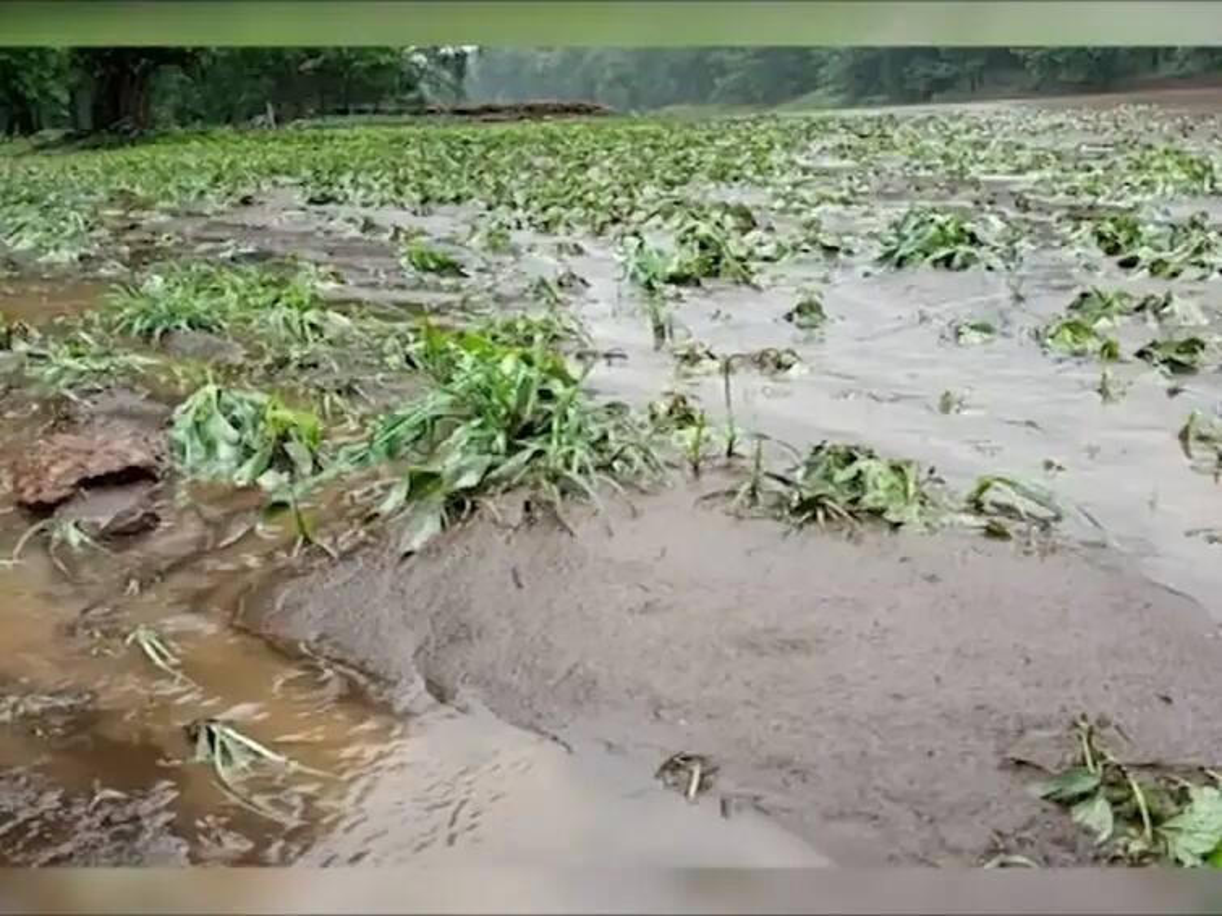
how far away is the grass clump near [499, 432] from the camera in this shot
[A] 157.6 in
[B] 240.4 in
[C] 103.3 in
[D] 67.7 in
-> A
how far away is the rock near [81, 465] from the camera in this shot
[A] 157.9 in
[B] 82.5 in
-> A
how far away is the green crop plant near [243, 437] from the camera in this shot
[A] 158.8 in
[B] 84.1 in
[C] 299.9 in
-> A
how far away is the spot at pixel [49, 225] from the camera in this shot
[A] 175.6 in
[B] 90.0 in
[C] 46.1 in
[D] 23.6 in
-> A
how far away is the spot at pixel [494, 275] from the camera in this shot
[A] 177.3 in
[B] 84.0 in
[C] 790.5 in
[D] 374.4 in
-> A
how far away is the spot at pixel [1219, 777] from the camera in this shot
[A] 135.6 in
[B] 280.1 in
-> A
